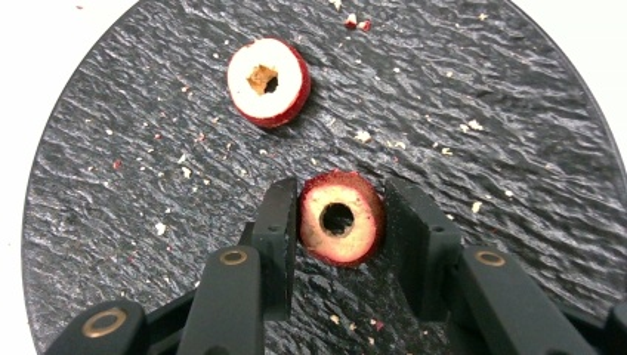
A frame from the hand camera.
Where along the depth axis is the point at 493,244, counting from the camera? A rough figure will do. Approx. 10 centimetres
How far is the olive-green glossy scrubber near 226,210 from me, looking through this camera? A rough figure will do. Olive-green glossy scrubber not visible
